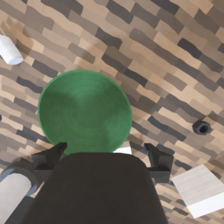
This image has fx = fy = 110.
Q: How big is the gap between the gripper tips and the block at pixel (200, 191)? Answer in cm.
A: 22.6 cm
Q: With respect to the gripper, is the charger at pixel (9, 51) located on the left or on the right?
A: left
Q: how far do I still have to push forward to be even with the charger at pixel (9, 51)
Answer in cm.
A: 6.0 cm
